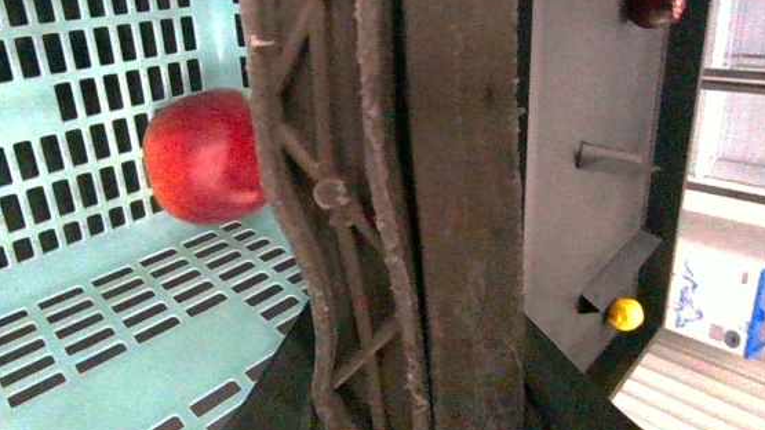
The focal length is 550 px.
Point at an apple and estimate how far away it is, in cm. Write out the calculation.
Pixel: (204, 157)
Edge pixels: (190, 96), (211, 224)
Apparent size = sqrt((211 - 190)^2 + (224 - 96)^2) = 130 px
True size ≈ 7.7 cm
Distance from the camera = focal length * true size / apparent size = 550 * 7.7 / 130 = 32.6 cm
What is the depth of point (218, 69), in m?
0.348
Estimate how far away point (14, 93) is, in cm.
27.9
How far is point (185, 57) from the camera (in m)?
0.333
